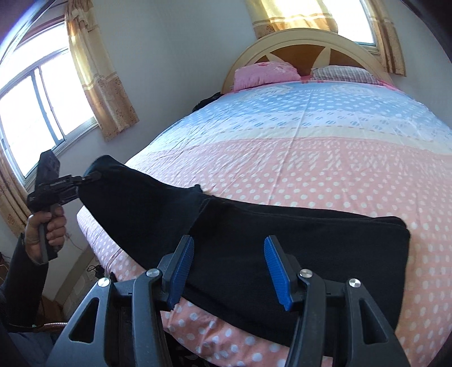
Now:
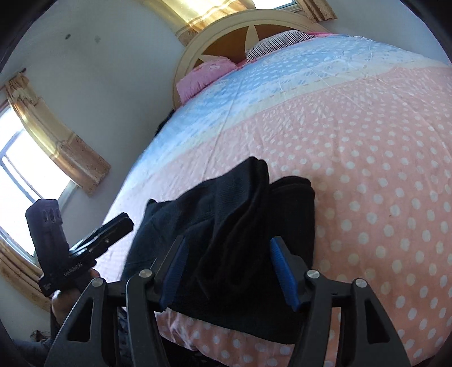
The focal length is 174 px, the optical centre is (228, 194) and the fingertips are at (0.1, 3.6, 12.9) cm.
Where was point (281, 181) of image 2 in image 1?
[389, 219]
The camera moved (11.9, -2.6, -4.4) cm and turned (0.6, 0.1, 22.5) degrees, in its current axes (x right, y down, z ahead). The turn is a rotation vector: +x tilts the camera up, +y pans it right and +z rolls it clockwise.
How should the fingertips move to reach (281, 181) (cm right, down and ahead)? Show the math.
Same point in image 1: (389, 219)
Lens distortion: too large to triangulate
Depth by eye ≈ 15.9 cm
Right of the camera ≈ 5.0 cm
Down from the camera ≈ -1.3 cm
From the fingertips = (right, down, depth) − fingertips = (5.0, -1.3, 15.9) − (0.1, 3.6, 12.9) = (4.9, -4.9, 3.0) cm
Between the fingers? no
